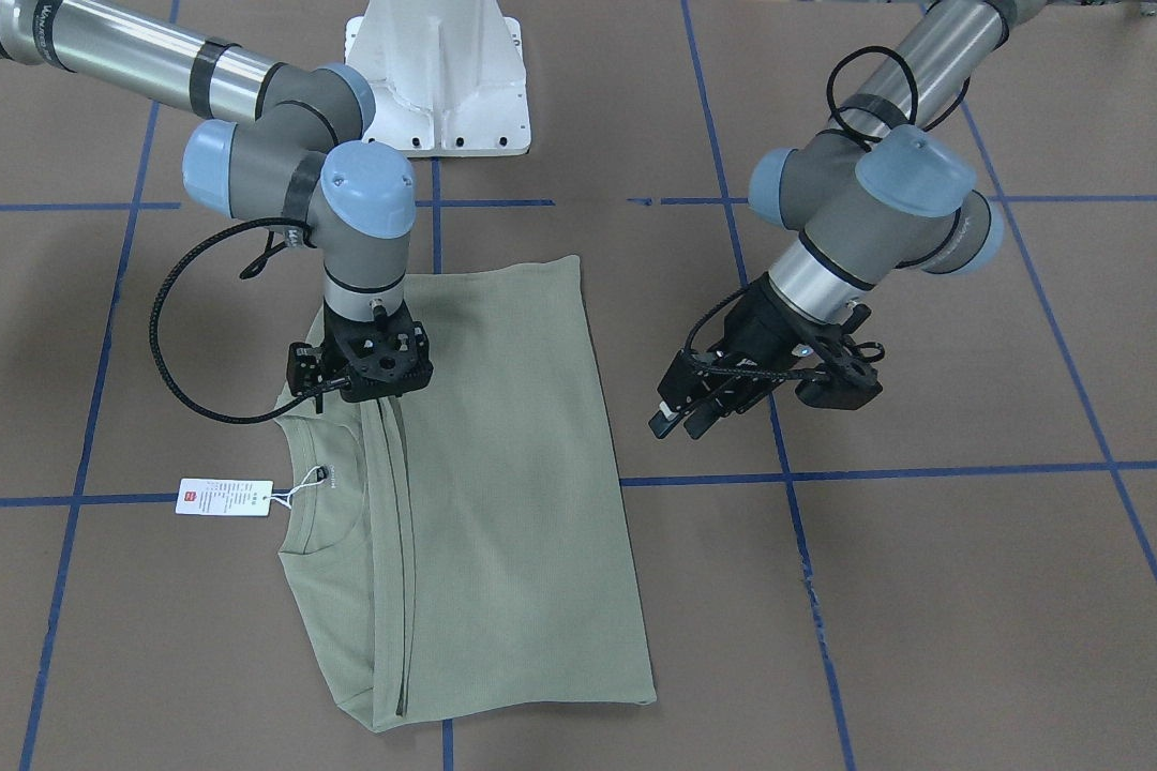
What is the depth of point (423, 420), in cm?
85.7
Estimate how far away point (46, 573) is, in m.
0.779
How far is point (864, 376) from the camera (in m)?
0.588
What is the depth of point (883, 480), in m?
0.860
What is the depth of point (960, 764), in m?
0.737
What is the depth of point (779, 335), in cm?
62.4
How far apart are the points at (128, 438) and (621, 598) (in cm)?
57.9
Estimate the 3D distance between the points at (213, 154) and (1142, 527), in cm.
106.6
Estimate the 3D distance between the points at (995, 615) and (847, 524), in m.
0.175
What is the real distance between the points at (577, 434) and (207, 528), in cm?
42.4
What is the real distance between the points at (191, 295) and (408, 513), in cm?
39.8
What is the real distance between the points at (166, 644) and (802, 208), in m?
0.764
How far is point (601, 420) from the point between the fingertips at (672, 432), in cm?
13.5
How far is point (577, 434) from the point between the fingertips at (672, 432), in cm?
14.0
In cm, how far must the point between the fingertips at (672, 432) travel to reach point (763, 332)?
15.5
